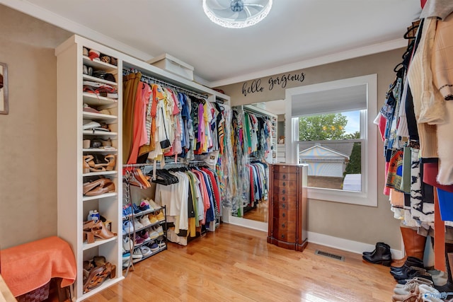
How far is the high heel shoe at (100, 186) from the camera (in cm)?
183.2
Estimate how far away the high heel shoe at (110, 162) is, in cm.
193.3
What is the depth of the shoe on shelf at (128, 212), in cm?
220.9
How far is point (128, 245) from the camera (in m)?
2.170
